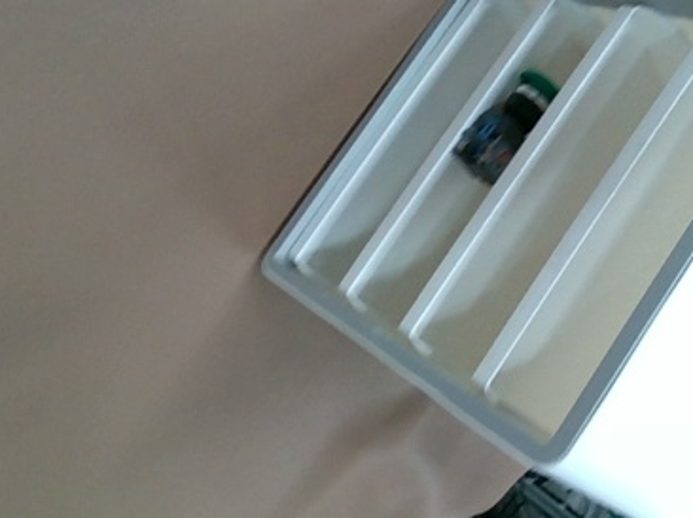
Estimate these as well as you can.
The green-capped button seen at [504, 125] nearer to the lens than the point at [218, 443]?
Yes
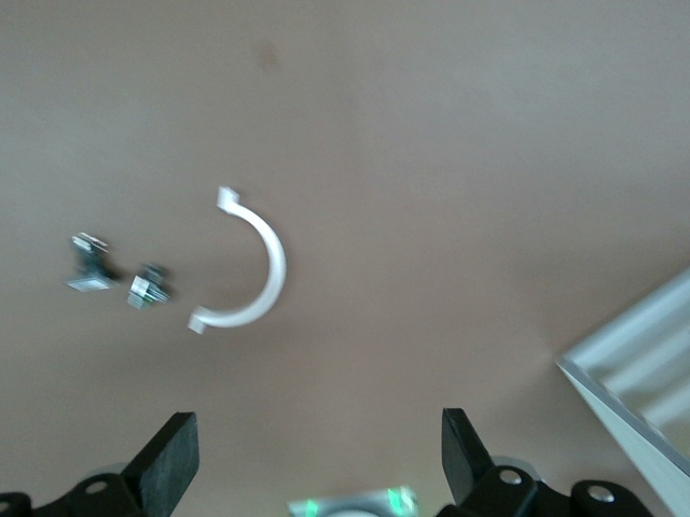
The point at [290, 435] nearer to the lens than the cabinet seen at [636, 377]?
No
